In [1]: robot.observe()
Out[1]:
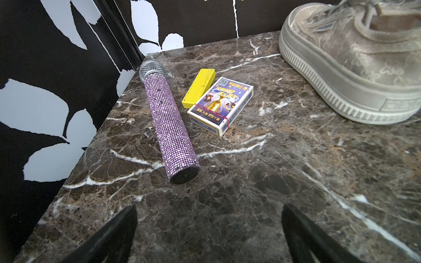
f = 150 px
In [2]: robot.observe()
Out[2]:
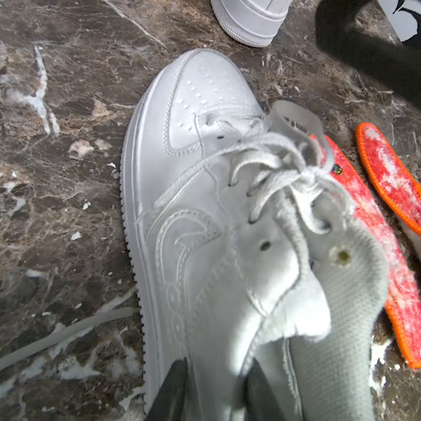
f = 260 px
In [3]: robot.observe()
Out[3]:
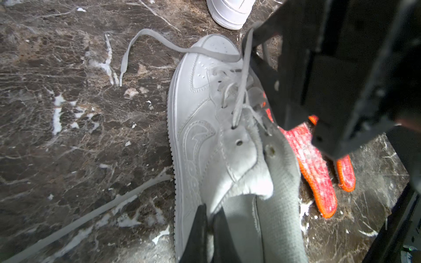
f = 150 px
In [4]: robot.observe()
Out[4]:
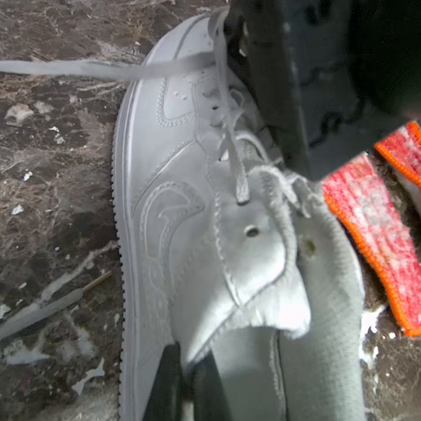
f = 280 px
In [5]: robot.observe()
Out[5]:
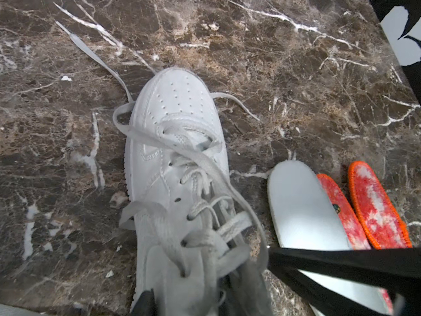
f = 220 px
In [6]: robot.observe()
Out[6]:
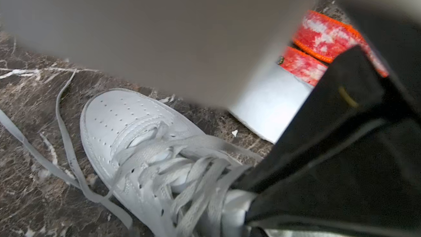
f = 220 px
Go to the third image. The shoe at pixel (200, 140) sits 47 mm from the gripper's fingertips.
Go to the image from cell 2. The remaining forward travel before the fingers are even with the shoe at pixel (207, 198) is 55 mm.
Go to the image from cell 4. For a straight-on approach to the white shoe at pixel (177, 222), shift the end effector 1 mm left and 27 mm up.
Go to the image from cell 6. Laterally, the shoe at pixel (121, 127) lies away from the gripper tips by 58 mm left.
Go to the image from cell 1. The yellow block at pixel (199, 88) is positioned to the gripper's left.
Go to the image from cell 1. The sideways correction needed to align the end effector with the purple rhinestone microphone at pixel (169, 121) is 47 mm left.
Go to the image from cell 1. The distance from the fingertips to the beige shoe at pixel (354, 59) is 206 mm.
